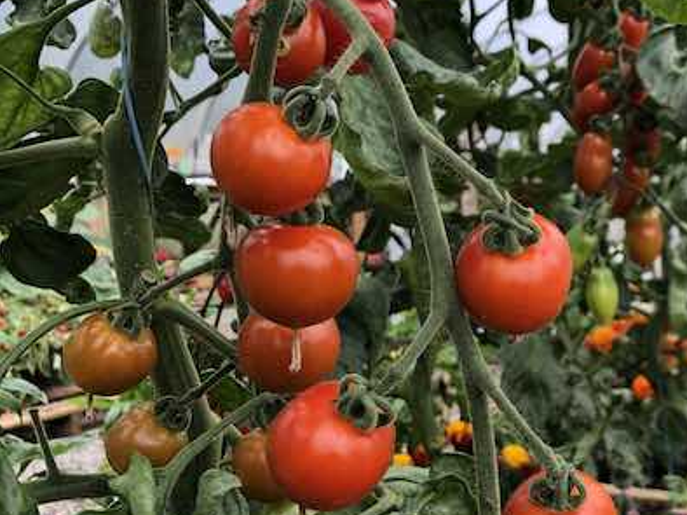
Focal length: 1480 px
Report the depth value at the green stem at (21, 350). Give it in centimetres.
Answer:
61.8 cm, roughly.
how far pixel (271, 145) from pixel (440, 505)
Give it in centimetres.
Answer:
16.6 cm or so.
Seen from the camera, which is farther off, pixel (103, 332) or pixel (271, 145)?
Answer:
Pixel (103, 332) is the farther one.
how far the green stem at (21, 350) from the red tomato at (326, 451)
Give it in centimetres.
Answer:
Somewhere around 15.2 cm.
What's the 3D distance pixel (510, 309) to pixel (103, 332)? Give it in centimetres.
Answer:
Best guess: 20.6 cm.
